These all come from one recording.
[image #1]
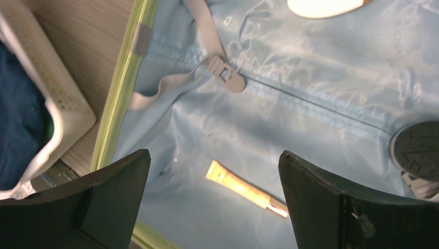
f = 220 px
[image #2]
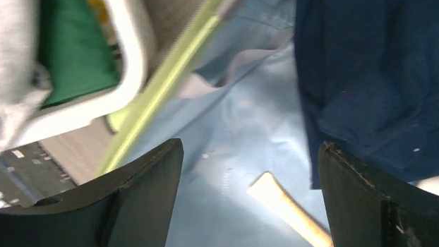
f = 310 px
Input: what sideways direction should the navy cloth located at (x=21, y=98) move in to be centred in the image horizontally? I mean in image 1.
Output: right
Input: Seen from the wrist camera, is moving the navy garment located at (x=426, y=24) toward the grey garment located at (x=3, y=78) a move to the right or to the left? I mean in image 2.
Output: left
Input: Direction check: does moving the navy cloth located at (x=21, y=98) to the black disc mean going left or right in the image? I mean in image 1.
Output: right
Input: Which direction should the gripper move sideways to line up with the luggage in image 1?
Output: right
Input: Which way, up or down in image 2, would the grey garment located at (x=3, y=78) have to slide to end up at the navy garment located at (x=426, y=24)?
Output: up
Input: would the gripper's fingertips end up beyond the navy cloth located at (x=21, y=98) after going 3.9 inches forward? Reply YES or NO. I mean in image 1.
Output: NO
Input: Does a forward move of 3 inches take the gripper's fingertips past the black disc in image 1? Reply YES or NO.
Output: YES
